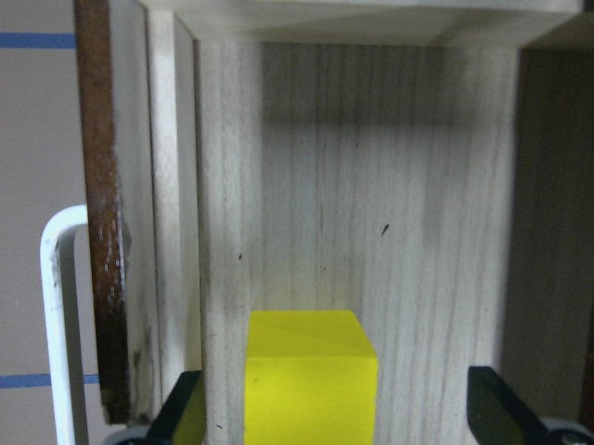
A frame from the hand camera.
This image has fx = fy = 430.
Query: camera to point (158, 30) distance pls
[cm] Digits only.
Result: 14.2
Query: camera to point (142, 124) distance pls
[cm] Digits only.
Result: 14.1
Query: camera to point (508, 419) distance pls
[cm] Digits only.
Result: 11.5
Query: camera to point (404, 174) distance pls
[cm] Digits only.
Result: 19.5
Query: camera to point (237, 85) distance pls
[cm] Digits only.
Result: 17.9
Query: camera to point (392, 123) distance pls
[cm] Digits only.
Result: 19.0
Query: How far are point (392, 123) and point (158, 30) from each other? [cm] Digits only.
Result: 10.0
